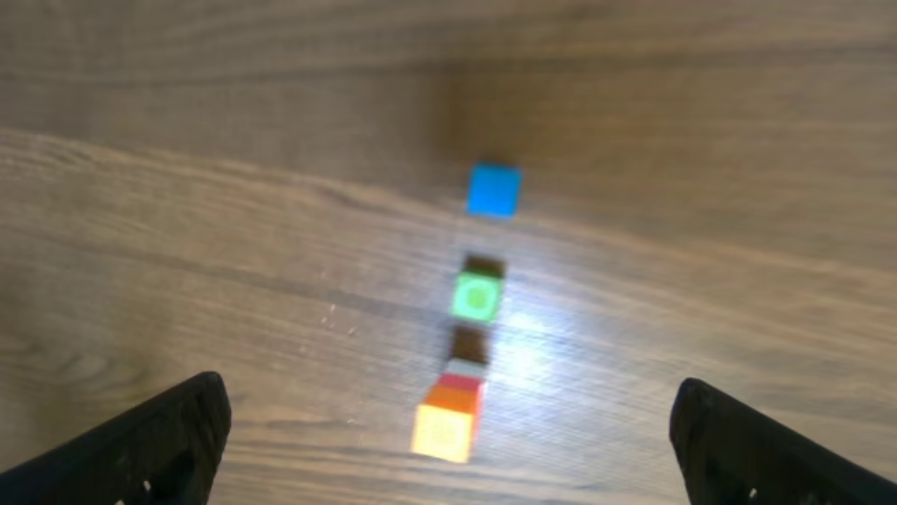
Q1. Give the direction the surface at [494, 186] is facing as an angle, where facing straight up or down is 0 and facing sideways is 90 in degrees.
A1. 2 degrees

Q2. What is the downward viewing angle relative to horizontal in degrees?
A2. 78 degrees

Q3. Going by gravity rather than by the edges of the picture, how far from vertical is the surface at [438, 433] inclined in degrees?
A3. 85 degrees

